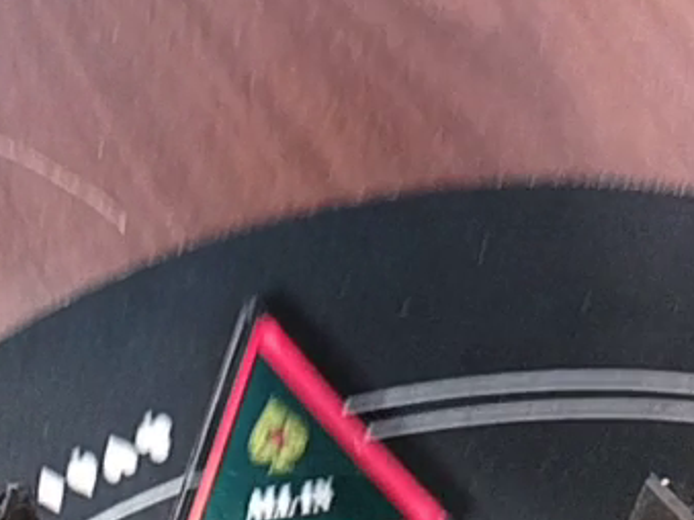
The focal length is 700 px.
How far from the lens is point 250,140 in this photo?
6.56 inches

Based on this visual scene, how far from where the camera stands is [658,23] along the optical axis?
16.0 cm

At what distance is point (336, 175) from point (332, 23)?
0.131 feet

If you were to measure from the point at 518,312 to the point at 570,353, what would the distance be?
0.015 m

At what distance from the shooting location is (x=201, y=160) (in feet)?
0.549

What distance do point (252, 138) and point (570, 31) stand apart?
3.32 inches

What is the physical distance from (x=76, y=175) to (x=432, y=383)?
4.05 inches

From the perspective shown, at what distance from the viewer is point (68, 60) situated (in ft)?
0.576

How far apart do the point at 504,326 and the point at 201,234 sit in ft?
0.242

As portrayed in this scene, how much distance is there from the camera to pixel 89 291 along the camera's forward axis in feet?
0.536

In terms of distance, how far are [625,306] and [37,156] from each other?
0.500ft

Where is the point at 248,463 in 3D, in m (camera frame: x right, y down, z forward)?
(-0.022, 0.047, 0.153)

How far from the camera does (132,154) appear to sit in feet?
0.556

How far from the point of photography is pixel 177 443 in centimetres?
15.6

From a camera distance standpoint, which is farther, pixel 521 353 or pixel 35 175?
pixel 35 175

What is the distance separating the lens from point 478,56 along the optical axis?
0.164m

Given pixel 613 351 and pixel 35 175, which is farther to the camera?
pixel 35 175

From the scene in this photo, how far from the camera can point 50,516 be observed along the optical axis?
0.156 m

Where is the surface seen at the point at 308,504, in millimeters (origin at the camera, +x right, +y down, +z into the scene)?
(-8, 55, 151)

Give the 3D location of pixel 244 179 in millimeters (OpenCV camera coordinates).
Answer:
(-25, -19, 165)
